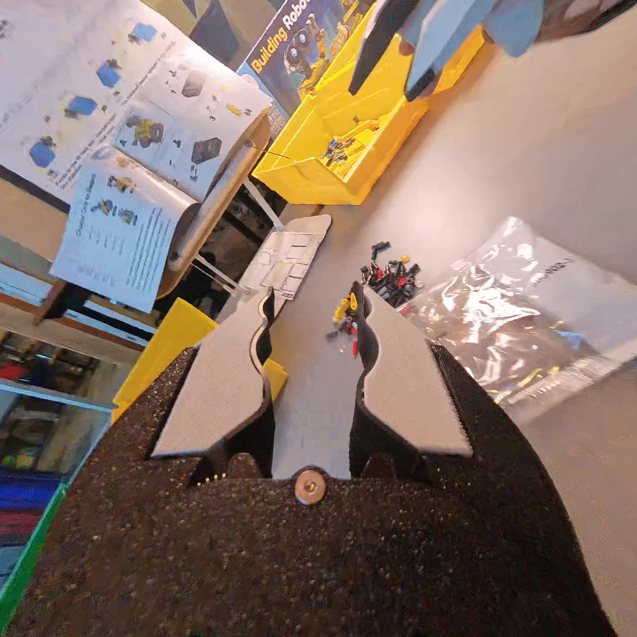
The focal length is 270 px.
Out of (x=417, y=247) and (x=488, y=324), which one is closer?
(x=488, y=324)

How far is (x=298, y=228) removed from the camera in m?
0.53

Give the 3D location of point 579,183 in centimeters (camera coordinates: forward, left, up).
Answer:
(21.3, -20.8, 10.7)

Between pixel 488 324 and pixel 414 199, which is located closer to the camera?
pixel 488 324

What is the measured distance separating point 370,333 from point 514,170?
0.28 meters

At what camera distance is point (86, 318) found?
2.50 meters

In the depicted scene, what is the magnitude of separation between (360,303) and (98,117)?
1.454 ft

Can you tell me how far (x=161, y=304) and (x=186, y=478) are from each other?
85.82 inches

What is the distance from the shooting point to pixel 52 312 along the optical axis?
1.39m

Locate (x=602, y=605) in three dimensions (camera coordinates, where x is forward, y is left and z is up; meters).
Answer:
(0.119, -0.127, -0.128)

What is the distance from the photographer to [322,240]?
0.45m

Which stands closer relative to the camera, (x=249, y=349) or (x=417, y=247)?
(x=249, y=349)

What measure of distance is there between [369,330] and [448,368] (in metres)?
0.03

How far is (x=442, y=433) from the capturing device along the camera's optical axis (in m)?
0.07

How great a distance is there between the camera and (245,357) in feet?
0.29

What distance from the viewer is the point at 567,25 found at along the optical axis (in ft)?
0.54

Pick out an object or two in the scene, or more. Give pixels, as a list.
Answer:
- large crinkled clear bag (500, 321)

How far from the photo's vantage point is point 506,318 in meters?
0.20
